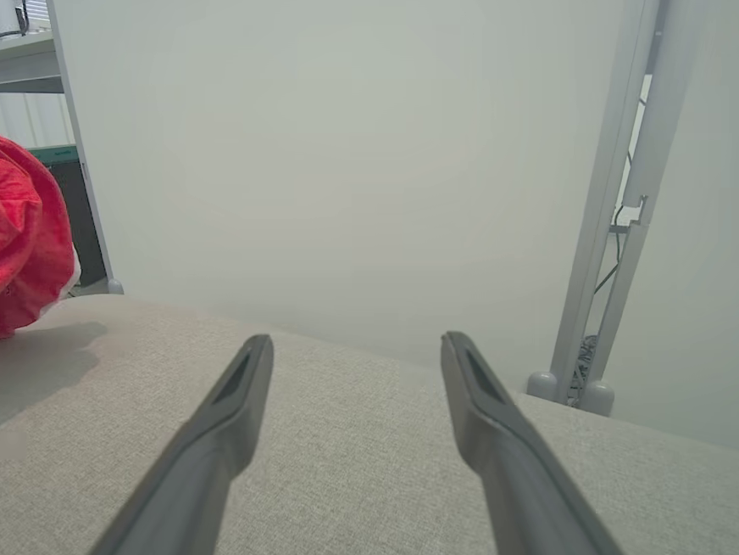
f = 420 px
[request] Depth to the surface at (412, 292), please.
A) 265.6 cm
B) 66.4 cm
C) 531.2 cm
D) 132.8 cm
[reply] B
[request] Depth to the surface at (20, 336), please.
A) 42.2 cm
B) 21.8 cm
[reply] A
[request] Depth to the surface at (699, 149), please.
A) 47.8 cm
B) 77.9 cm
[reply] A
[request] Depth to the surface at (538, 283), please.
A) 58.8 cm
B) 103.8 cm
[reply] A
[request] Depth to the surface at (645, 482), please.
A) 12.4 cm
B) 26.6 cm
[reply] B
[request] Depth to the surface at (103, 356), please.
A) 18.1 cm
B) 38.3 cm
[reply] B
